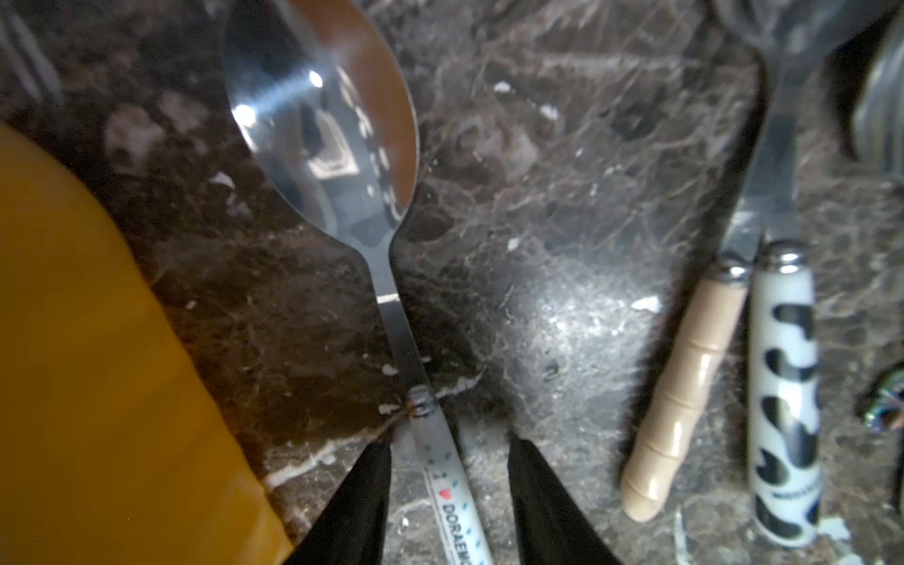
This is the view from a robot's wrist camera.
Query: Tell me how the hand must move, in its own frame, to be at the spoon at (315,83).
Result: left 29 millimeters, up 92 millimeters, forward 20 millimeters
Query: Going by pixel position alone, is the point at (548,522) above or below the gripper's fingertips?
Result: below
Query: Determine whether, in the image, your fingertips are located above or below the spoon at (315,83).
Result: below
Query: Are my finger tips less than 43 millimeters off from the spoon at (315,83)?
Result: no
